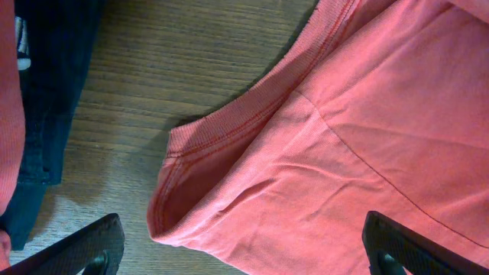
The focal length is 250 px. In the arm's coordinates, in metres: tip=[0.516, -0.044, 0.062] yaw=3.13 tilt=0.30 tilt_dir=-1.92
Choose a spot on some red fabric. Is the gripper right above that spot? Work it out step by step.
Red fabric: at (12, 130)
Going straight down, the gripper lands at: (233, 176)
Gap right in the image ≈ -0.094 m
Gap up in the image ≈ 0.035 m
Image right, in the arm's axes = (cos(yaw), sin(yaw)) = (cos(3.13), sin(3.13)) = (-1.000, 0.012)
Image up, in the arm's axes = (-sin(yaw), cos(yaw)) = (-0.012, -1.000)
Move = gap right × image right + gap up × image up = -0.094 × (-1.000, 0.012) + 0.035 × (-0.012, -1.000) = (0.094, -0.036) m
Goal = tip + move = (0.516, -0.044) + (0.094, -0.036) = (0.610, -0.080) m
Length of the move = √(0.094² + (-0.036)²) = 0.101 m
Lined up (within 0.02 m)? 0.101 ≥ 0.02, so no
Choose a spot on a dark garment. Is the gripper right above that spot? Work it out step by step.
Dark garment: at (63, 20)
Going straight down, the gripper lands at: (233, 176)
Gap right in the image ≈ -0.079 m
Gap up in the image ≈ 0.083 m
Image right, in the arm's axes = (cos(yaw), sin(yaw)) = (cos(3.13), sin(3.13)) = (-1.000, 0.012)
Image up, in the arm's axes = (-sin(yaw), cos(yaw)) = (-0.012, -1.000)
Move = gap right × image right + gap up × image up = -0.079 × (-1.000, 0.012) + 0.083 × (-0.012, -1.000) = (0.078, -0.084) m
Goal = tip + move = (0.516, -0.044) + (0.078, -0.084) = (0.594, -0.128) m
Length of the move = √(0.078² + (-0.084)²) = 0.115 m
Lined up (within 0.02 m)? 0.115 ≥ 0.02, so no
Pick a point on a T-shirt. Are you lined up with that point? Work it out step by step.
T-shirt: at (350, 137)
Going straight down, the gripper lands at: (233, 176)
Gap right in the image ≈ 0.078 m
Gap up in the image ≈ 0.023 m
Image right, in the arm's axes = (cos(yaw), sin(yaw)) = (cos(3.13), sin(3.13)) = (-1.000, 0.012)
Image up, in the arm's axes = (-sin(yaw), cos(yaw)) = (-0.012, -1.000)
Move = gap right × image right + gap up × image up = 0.078 × (-1.000, 0.012) + 0.023 × (-0.012, -1.000) = (-0.078, -0.022) m
Goal = tip + move = (0.516, -0.044) + (-0.078, -0.022) = (0.438, -0.066) m
Length of the move = √((-0.078)² + (-0.022)²) = 0.081 m
Lined up (within 0.02 m)? 0.081 ≥ 0.02, so no
